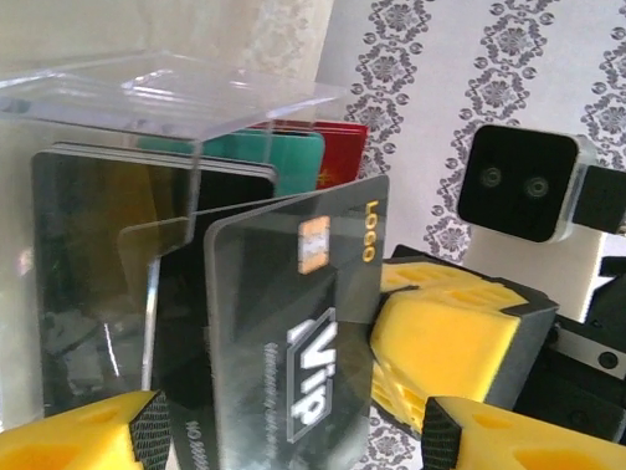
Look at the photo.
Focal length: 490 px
Question: Do I correct left or right to get aligned with the red card at column 338, row 146?
Options: left | right
Answer: right

Question: Do the fingers need to come up or go down in the wrist cam's view to aim at the red card at column 338, row 146?
Options: up | down
Answer: up

Question: Tell me the gap between the fingertips and the dark grey card at column 288, row 347.
Answer: 0.015 meters.

Question: Along the gripper's pointing direction, how far is the fingertip plane from the red card at column 338, row 146?
Options: 0.101 meters | 0.978 meters | 0.459 meters | 0.216 meters
Answer: 0.101 meters

